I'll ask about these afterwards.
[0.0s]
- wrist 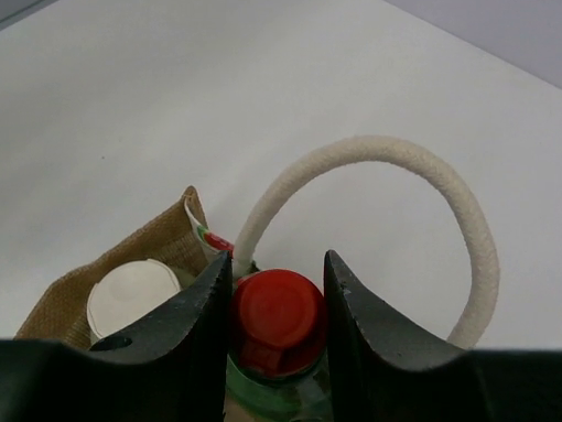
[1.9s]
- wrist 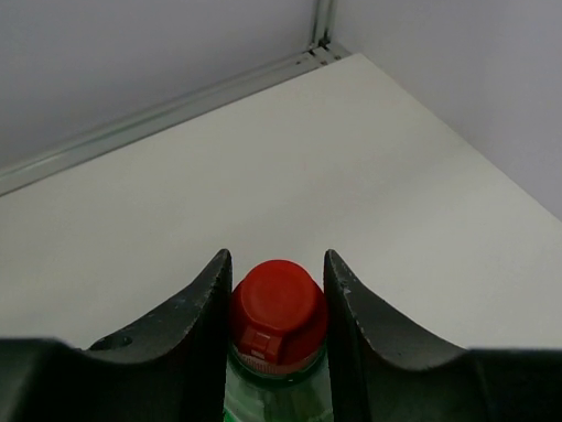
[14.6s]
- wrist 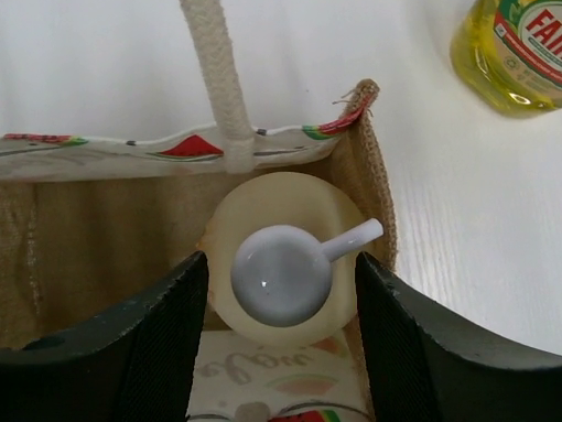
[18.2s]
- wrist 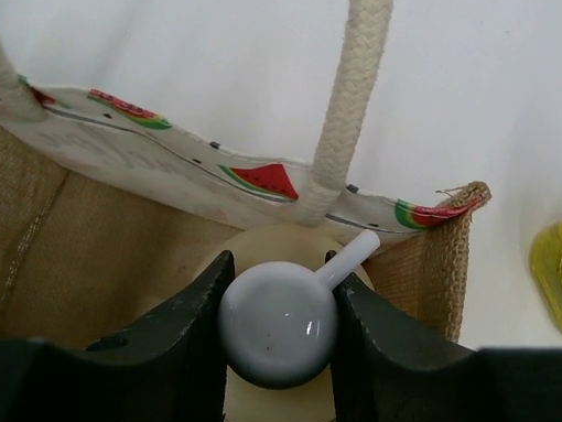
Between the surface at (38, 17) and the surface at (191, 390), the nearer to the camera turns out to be the surface at (191, 390).
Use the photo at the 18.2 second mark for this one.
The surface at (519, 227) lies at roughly 0.29 m from the camera.
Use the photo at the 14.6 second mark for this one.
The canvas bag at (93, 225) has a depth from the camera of 0.30 m.
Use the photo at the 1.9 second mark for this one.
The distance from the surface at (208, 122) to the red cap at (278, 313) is 0.51 m.
